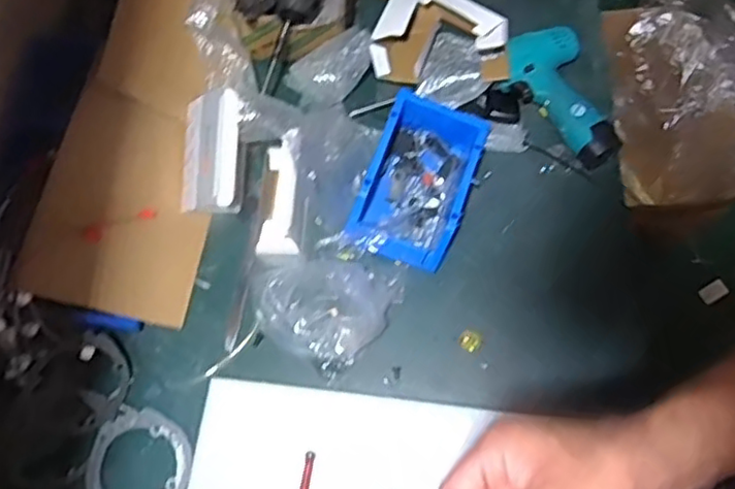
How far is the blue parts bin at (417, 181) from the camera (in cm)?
76.4
